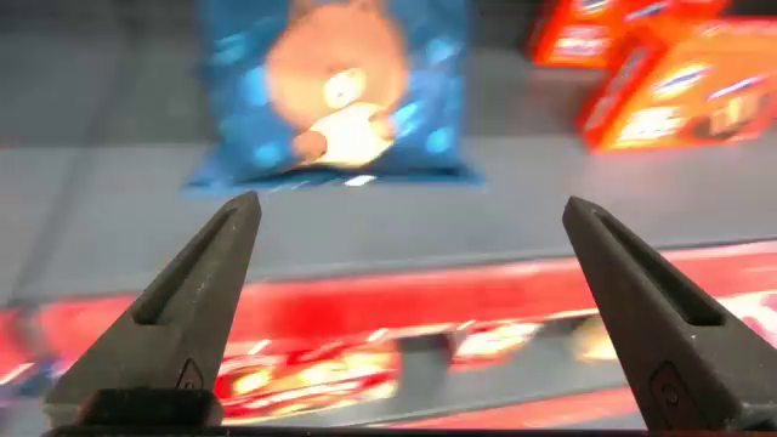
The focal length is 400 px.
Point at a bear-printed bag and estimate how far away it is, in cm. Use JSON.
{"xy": [335, 72], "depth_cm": 24.1}
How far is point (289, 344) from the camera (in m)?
0.250
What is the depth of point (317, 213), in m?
0.269
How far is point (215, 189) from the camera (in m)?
0.272
